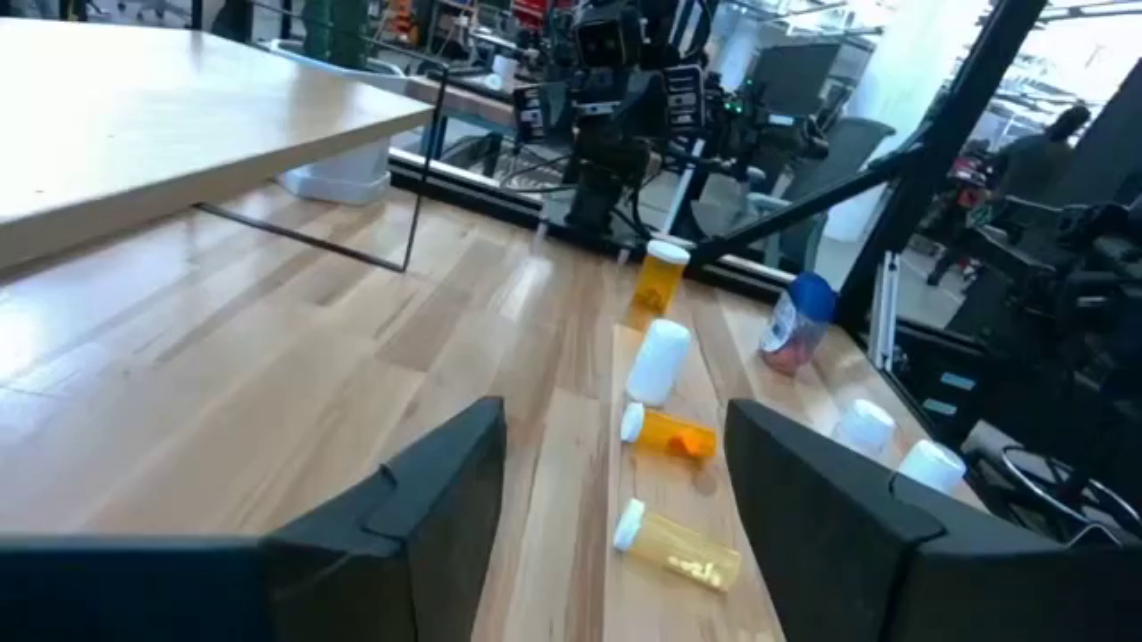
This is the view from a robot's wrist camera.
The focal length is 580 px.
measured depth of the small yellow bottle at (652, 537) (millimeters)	312
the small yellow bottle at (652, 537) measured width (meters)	0.024
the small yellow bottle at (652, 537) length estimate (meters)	0.071
